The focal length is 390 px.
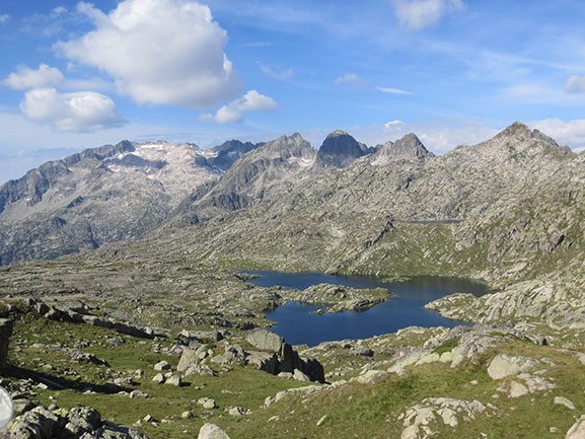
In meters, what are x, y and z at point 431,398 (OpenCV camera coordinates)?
(12.38, 16.04, 34.91)

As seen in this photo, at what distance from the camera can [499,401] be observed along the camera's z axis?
33400 millimetres

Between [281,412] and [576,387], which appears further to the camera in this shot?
[281,412]

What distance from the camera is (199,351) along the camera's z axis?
7287cm

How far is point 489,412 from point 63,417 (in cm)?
3118

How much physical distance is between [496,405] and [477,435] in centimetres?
506

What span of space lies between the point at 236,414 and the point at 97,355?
40.6m

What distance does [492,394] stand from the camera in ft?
114

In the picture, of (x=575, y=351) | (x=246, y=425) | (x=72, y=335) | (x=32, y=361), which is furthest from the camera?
(x=72, y=335)

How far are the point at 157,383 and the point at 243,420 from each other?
21225mm

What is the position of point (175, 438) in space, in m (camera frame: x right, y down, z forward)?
(-9.61, 18.06, 32.14)

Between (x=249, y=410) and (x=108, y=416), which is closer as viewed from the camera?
(x=108, y=416)

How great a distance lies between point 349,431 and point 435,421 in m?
7.12

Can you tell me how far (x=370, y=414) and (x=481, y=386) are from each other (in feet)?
36.4

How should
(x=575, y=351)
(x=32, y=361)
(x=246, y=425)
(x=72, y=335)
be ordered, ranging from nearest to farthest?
(x=246, y=425) < (x=575, y=351) < (x=32, y=361) < (x=72, y=335)

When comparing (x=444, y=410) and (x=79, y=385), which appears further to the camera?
(x=79, y=385)

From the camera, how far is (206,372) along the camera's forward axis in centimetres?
6211

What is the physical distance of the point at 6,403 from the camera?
13.5m

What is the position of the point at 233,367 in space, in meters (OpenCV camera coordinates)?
(-10.14, 25.53, 67.16)

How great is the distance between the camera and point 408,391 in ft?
124

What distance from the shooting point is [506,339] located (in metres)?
50.1

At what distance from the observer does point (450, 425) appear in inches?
1207

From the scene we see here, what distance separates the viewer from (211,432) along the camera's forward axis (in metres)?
26.2
